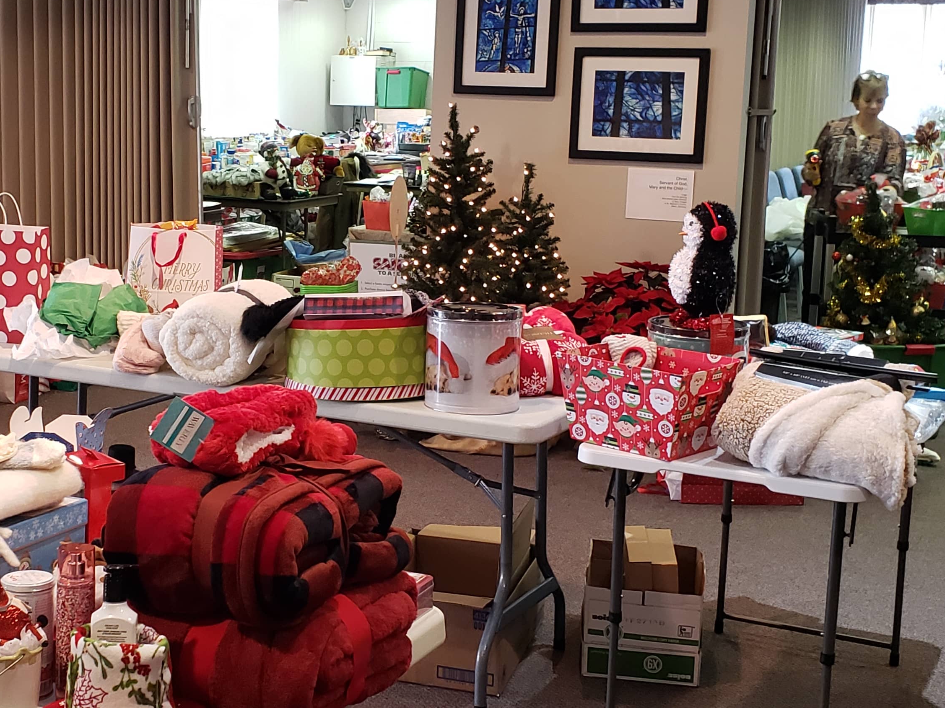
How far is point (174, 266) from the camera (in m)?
3.186
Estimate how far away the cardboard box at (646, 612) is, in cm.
311.7
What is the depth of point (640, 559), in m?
3.145
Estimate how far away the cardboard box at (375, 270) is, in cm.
558.2
